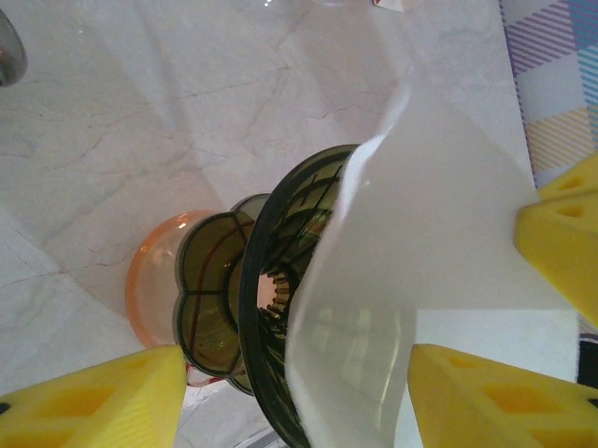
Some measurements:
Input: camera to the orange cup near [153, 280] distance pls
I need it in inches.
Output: 9 inches or so.
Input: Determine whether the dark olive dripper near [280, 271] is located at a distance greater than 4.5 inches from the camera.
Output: yes
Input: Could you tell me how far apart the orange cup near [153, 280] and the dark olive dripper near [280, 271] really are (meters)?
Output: Best guess: 0.10 meters.
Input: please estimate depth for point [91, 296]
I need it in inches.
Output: Somewhere near 8 inches.
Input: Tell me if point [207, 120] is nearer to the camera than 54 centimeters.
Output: yes
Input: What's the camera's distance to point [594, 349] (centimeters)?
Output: Its depth is about 34 centimeters.
